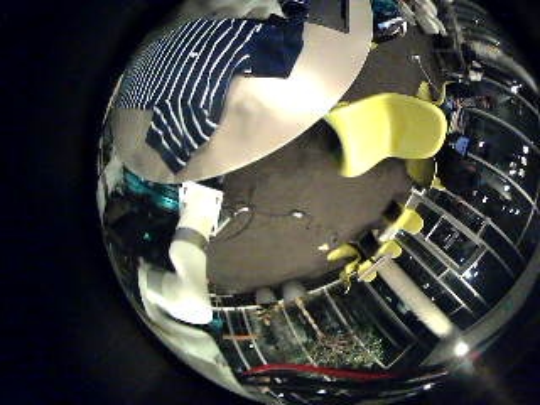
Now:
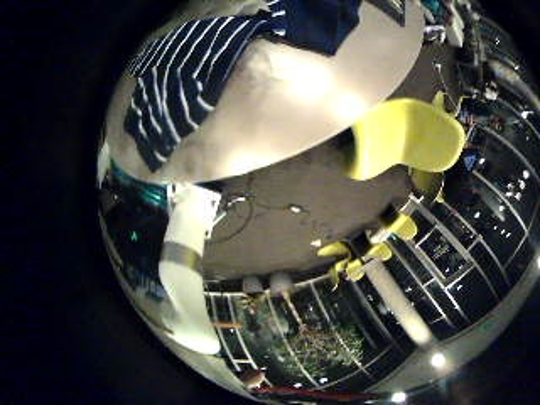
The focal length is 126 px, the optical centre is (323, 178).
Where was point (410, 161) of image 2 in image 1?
[399, 152]
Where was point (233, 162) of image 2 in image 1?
[231, 161]
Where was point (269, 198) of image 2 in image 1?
[271, 206]
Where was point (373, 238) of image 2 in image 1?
[381, 237]
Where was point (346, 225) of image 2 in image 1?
[351, 226]
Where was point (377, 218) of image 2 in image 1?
[381, 216]
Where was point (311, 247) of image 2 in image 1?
[319, 252]
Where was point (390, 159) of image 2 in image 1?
[379, 154]
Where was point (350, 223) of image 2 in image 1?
[354, 224]
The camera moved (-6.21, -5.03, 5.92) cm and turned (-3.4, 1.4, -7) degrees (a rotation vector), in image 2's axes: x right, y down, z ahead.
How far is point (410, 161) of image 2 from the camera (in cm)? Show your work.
In image 1: (399, 152)
Lens distortion: too large to triangulate
Estimated depth ≈ 81.6 cm
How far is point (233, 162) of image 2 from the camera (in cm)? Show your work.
In image 1: (231, 161)
Lens distortion: too large to triangulate
Estimated depth ≈ 16.7 cm
